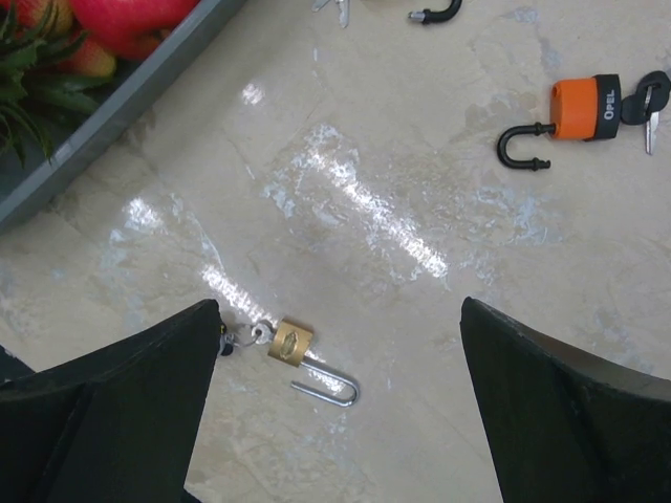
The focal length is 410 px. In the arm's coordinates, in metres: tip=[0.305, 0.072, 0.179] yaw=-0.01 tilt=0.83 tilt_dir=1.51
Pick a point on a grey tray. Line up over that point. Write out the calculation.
Grey tray: pixel (26, 189)
Going straight down, the gripper lands at: (329, 270)
Gap right in the image ≈ -0.183 m
Gap up in the image ≈ 0.055 m
Image right, in the arm's axes = (cos(yaw), sin(yaw)) = (cos(-0.01), sin(-0.01)) = (1.000, -0.010)
Image up, in the arm's axes = (-sin(yaw), cos(yaw)) = (0.010, 1.000)
Move = gap right * image right + gap up * image up = -0.183 * (1.000, -0.010) + 0.055 * (0.010, 1.000) = (-0.182, 0.057) m
Target = tip + move = (0.305, 0.072) + (-0.182, 0.057) = (0.123, 0.129) m
Distance to move = sqrt((-0.182)^2 + 0.057^2) = 0.191 m
Lined up to begin with (within 0.02 m)? 0.191 >= 0.02, so no
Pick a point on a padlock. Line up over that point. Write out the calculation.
Padlock: pixel (289, 345)
Going straight down, the gripper lands at: (329, 270)
Gap right in the image ≈ -0.030 m
Gap up in the image ≈ -0.055 m
Image right, in the arm's axes = (cos(yaw), sin(yaw)) = (cos(-0.01), sin(-0.01)) = (1.000, -0.010)
Image up, in the arm's axes = (-sin(yaw), cos(yaw)) = (0.010, 1.000)
Move = gap right * image right + gap up * image up = -0.030 * (1.000, -0.010) + (-0.055) * (0.010, 1.000) = (-0.031, -0.055) m
Target = tip + move = (0.305, 0.072) + (-0.031, -0.055) = (0.274, 0.017) m
Distance to move = sqrt((-0.031)^2 + (-0.055)^2) = 0.063 m
Lined up to begin with (within 0.02 m)? 0.063 >= 0.02, so no
